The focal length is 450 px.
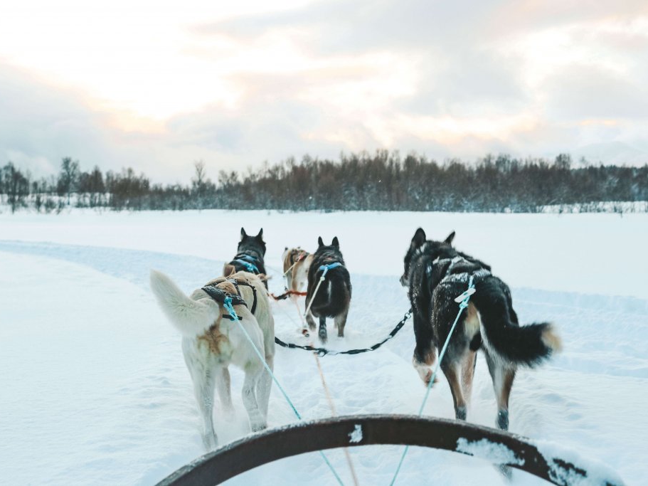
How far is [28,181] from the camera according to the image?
180 feet

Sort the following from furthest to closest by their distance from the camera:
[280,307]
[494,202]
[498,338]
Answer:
1. [494,202]
2. [280,307]
3. [498,338]

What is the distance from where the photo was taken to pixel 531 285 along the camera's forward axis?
8308 millimetres

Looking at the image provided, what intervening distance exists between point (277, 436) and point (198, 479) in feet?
0.77

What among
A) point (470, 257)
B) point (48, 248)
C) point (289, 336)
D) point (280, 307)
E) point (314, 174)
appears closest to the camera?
point (470, 257)

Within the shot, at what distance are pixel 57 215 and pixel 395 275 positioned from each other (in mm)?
35150

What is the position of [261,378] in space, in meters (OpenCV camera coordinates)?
(-0.46, 1.00, 3.29)

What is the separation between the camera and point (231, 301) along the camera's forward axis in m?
2.99

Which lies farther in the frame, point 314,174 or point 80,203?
point 80,203

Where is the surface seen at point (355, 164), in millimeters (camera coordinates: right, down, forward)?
(2808, -7037, 40058)

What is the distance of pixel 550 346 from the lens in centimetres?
222

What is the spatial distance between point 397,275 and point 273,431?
8.78 metres

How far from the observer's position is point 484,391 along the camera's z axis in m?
4.06

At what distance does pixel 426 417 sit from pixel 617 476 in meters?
0.47

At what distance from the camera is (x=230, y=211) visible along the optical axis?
34.6 metres

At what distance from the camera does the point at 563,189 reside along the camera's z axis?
31323mm

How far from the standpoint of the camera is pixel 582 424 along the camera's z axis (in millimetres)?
3267

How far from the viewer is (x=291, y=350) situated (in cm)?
552

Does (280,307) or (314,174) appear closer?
(280,307)

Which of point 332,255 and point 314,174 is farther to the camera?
point 314,174

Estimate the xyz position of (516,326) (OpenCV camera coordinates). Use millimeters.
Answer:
(1059, 457, 2455)

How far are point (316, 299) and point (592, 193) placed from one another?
107 feet

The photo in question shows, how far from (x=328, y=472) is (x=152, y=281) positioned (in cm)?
160
